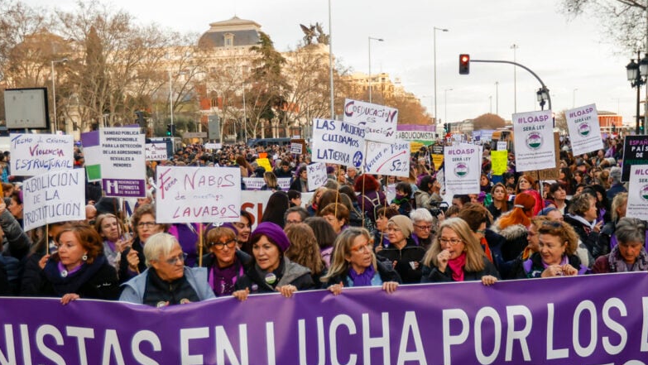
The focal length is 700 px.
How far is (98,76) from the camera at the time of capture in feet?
184

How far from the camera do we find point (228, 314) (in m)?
3.89

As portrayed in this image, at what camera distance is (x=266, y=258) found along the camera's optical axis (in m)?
4.64

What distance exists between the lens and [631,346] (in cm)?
416

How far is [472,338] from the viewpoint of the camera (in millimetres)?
4078

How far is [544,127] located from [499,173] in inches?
209

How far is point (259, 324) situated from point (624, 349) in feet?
7.22

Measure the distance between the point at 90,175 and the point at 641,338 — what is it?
7.61m

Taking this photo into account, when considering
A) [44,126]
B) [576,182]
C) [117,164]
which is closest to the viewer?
[117,164]

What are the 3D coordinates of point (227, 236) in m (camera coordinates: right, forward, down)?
(-0.64, 4.69, 0.36)

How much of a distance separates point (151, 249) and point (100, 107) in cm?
5699

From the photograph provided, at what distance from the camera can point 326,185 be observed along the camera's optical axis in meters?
9.91

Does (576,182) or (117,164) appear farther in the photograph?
(576,182)

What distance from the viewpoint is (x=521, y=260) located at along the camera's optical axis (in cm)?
545

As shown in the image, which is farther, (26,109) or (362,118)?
(26,109)

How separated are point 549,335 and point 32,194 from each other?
398 centimetres

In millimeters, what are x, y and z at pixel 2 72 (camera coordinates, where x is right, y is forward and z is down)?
(-21553, 48766, -7364)

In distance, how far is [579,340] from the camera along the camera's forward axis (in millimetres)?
4134

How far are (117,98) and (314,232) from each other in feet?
189

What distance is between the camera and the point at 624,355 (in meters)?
4.15

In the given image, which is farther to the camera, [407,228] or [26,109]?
[26,109]

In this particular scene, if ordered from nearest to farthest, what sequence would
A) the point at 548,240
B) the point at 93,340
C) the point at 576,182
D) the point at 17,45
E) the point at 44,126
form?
the point at 93,340, the point at 548,240, the point at 576,182, the point at 44,126, the point at 17,45

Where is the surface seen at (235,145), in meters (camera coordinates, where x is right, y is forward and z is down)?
(-7.17, 57.90, -3.01)
